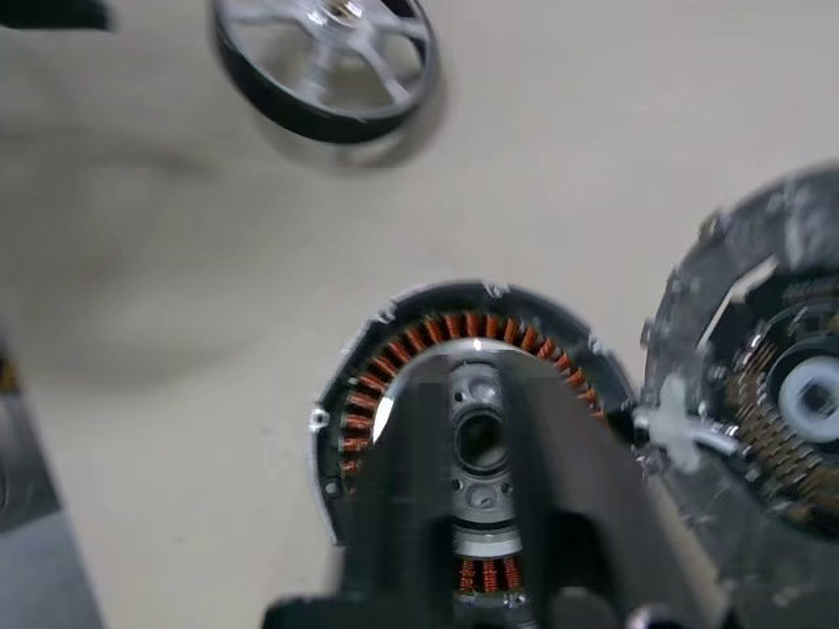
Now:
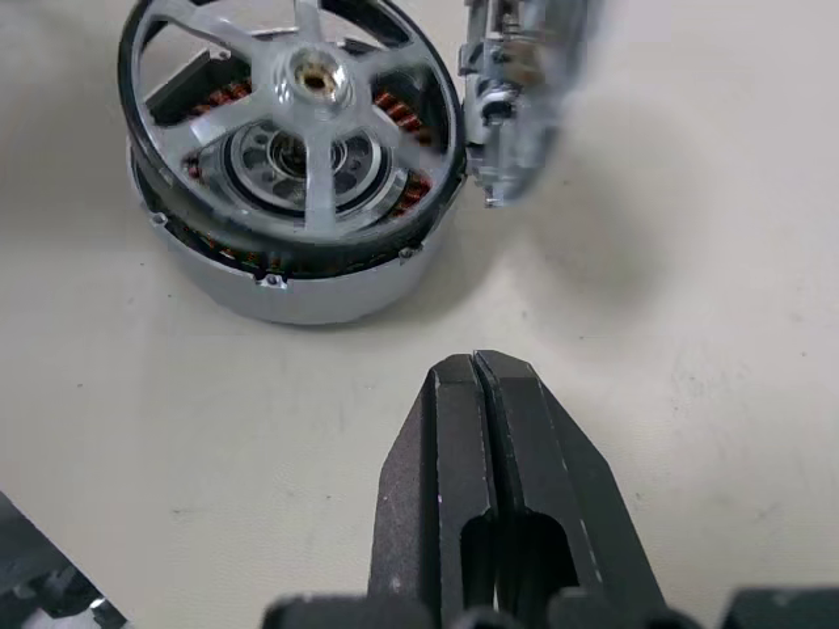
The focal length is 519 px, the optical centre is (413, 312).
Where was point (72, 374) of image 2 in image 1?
[180, 497]
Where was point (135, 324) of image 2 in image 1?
[245, 465]
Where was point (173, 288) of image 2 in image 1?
[287, 439]
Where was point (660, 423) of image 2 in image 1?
out of view
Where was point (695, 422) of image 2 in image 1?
out of view
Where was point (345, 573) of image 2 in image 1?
out of view
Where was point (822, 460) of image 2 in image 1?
out of view
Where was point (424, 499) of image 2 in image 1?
on the gripper
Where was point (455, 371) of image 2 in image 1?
on the gripper
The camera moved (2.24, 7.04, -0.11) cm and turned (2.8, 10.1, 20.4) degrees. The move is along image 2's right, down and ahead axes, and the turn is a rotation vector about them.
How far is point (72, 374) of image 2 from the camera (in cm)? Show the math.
Same point in image 1: (180, 497)
Lens distortion: small
Corrected for the turn = (180, 497) rotated by (-2.8, -10.1, -20.4) degrees = (151, 640)
Shift in y = 640 - 374 = 266 px
Pixels from centre = 640 - 312 = 328 px
Depth = (focal length * move down - pixels from centre * move ahead) / shift = (519 * 7.04 - 328 * (-0.11)) / 266 = (3653.76 - (-36.08)) / 266 = 3689.84 / 266 = 13.9 cm
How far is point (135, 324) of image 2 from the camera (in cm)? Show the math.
Same point in image 1: (245, 465)
Lens distortion: small
Corrected for the turn = (245, 465) rotated by (-2.8, -10.1, -20.4) degrees = (211, 574)
Shift in y = 574 - 324 = 250 px
Pixels from centre = 574 - 312 = 262 px
Depth = (focal length * move down - pixels from centre * move ahead) / shift = (519 * 7.04 - 262 * (-0.11)) / 250 = (3653.76 - (-28.82)) / 250 = 3682.58 / 250 = 14.7 cm
